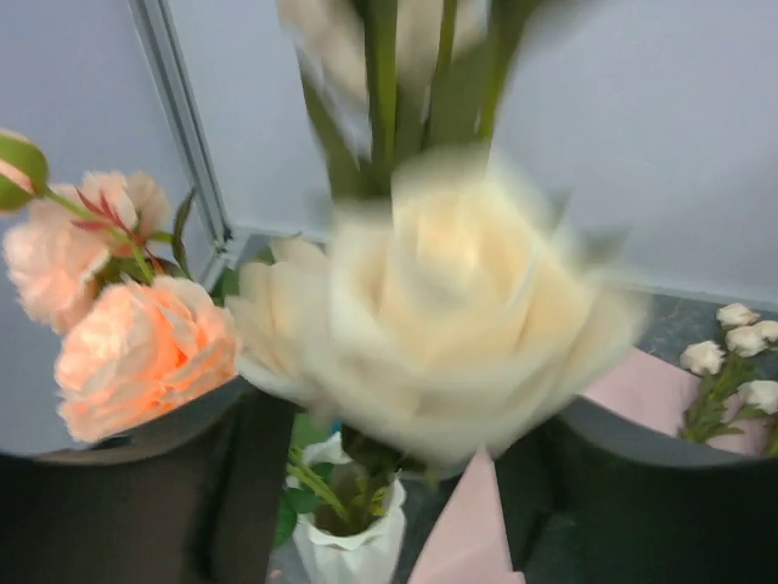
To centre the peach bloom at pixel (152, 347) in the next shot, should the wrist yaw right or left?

left

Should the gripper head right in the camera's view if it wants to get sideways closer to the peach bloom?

no

